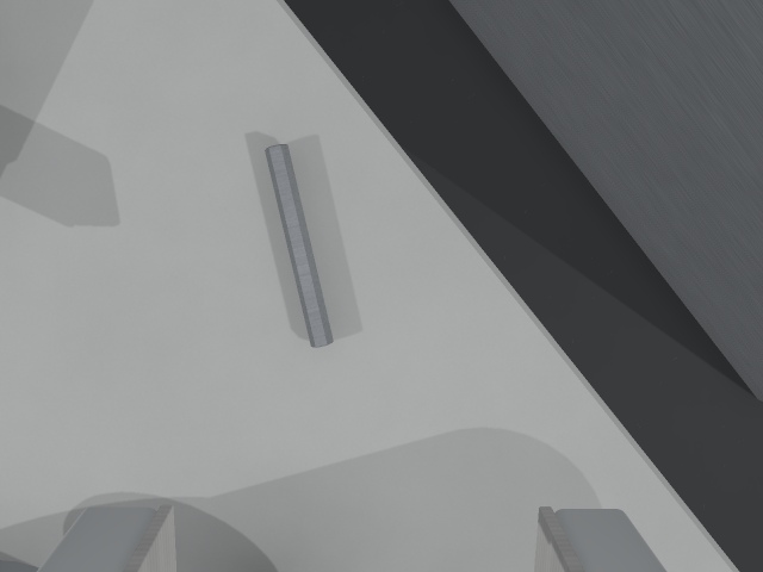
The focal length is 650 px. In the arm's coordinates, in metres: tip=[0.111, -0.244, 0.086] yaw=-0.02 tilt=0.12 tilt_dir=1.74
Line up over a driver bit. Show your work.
Driver bit: at (298, 244)
Going straight down, the gripper lands at: (365, 410)
Error right in the picture ≈ -0.021 m
Error up in the picture ≈ 0.054 m
Picture right, in the arm's axes = (cos(yaw), sin(yaw)) = (cos(-0.02), sin(-0.02)) = (1.000, -0.020)
Picture up, in the arm's axes = (-sin(yaw), cos(yaw)) = (0.020, 1.000)
Move = error right · picture right + error up · picture up = -0.021 · (1.000, -0.020) + 0.054 · (0.020, 1.000) = (-0.020, 0.054) m
New position = tip + move = (0.111, -0.244) + (-0.020, 0.054) = (0.091, -0.190) m
Length of the move = √((-0.020)² + 0.054²) = 0.058 m
Lined up to begin with (within 0.02 m)? 0.058 ≥ 0.02, so no
